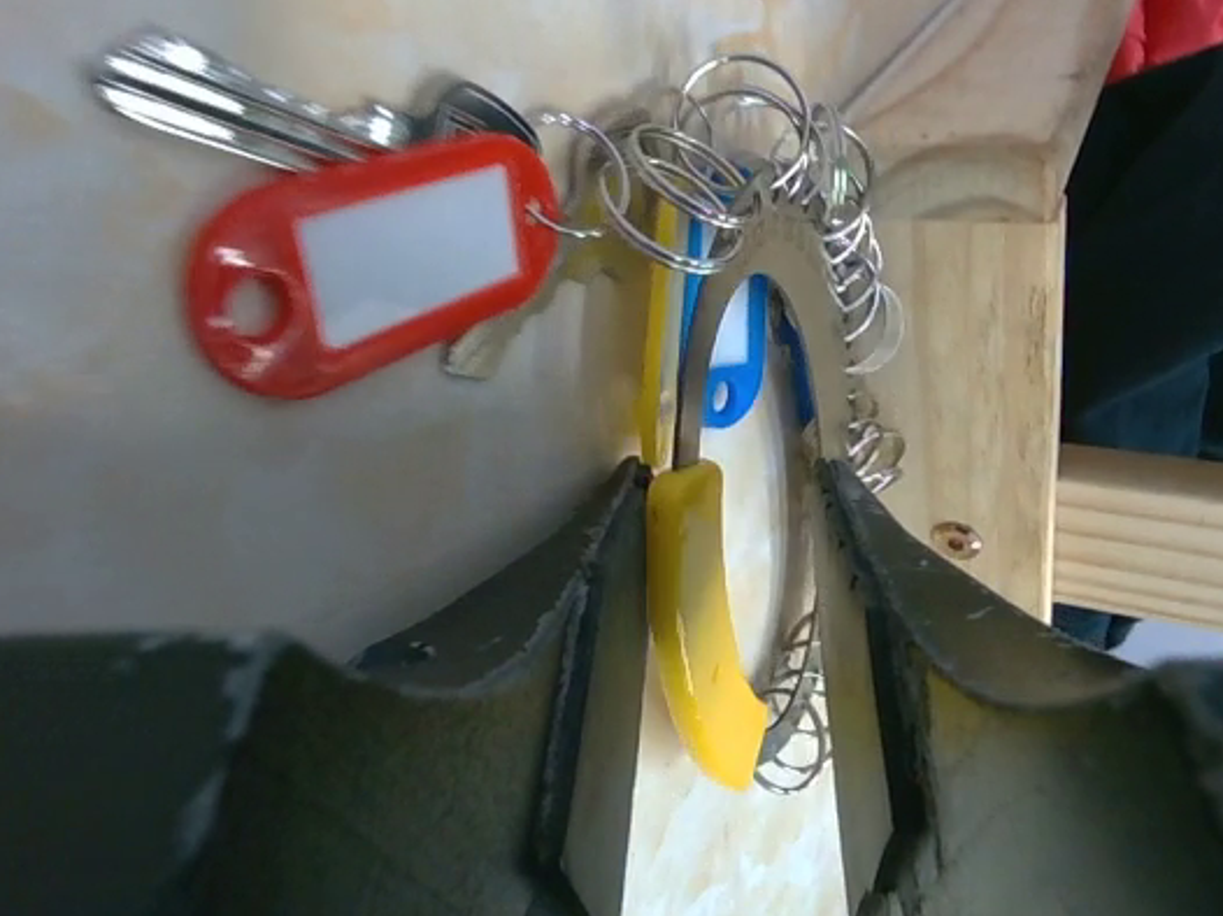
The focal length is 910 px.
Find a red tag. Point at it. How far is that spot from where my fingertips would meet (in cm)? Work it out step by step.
Where the fingertips would meet: pixel (733, 481), depth: about 14.9 cm
Red tag: pixel (382, 256), depth: about 9.6 cm
Ahead = object depth - fingertip depth = 9.6 - 14.9 = -5.3 cm
Right of the fingertips: about -3.8 cm
Down from the fingertips: about -3.1 cm
Distance = sqrt(ahead^2 + right^2 + down^2) = sqrt((-5.3)^2 + (-3.8)^2 + (-3.1)^2) = 7.2 cm
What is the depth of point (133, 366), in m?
0.08
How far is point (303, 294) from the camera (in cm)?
8.8
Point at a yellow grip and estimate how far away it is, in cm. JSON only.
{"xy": [719, 717], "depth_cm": 14.7}
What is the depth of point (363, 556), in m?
0.10
